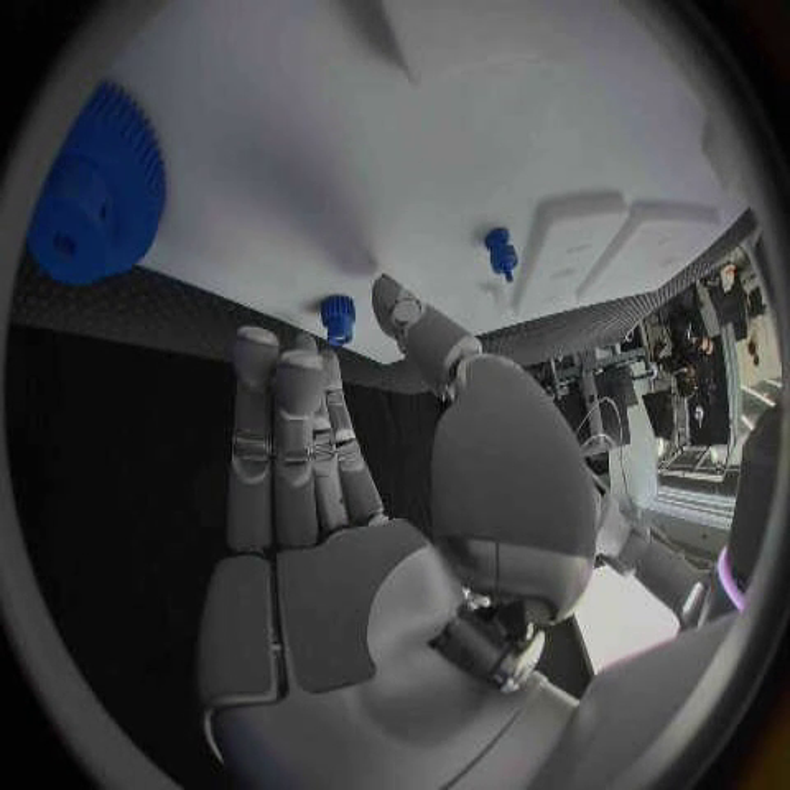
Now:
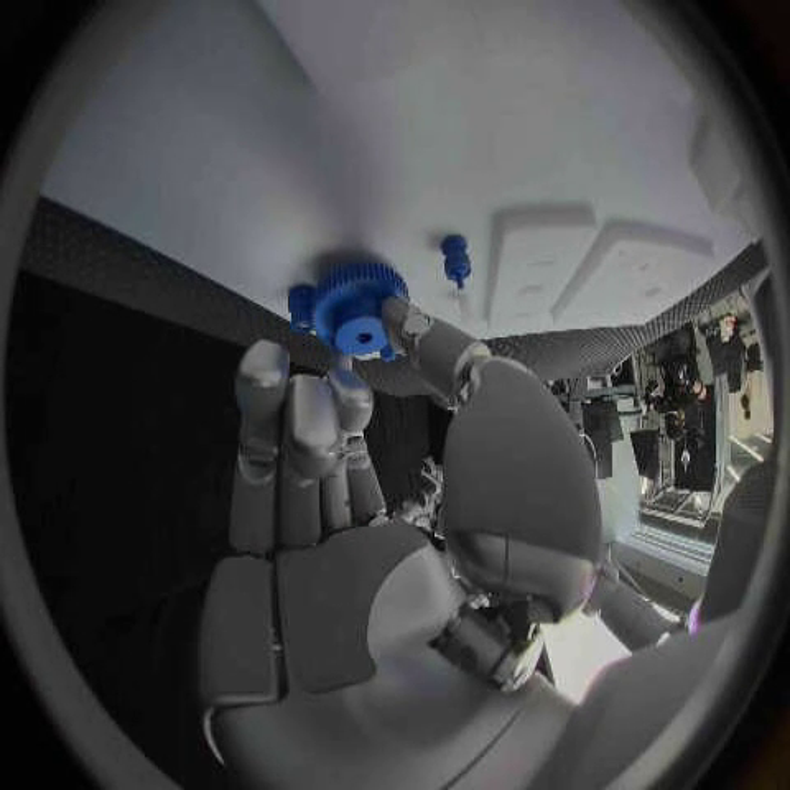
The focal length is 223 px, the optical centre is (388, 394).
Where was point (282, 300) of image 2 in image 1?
[315, 316]
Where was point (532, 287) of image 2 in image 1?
[564, 271]
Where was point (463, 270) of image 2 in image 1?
[510, 262]
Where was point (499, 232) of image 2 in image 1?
[542, 223]
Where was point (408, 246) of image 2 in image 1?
[453, 243]
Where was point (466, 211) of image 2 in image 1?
[513, 204]
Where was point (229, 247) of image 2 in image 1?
[256, 263]
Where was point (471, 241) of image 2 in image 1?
[513, 233]
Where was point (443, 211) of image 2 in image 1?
[492, 205]
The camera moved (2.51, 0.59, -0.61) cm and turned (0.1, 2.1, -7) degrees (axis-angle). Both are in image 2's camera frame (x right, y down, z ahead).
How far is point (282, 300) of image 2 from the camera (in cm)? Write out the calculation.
Same point in image 1: (315, 316)
Lens distortion: too large to triangulate
Estimated depth ≈ 14.4 cm
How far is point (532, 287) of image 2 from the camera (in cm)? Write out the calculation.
Same point in image 1: (564, 271)
Lens distortion: too large to triangulate
Estimated depth ≈ 12.3 cm
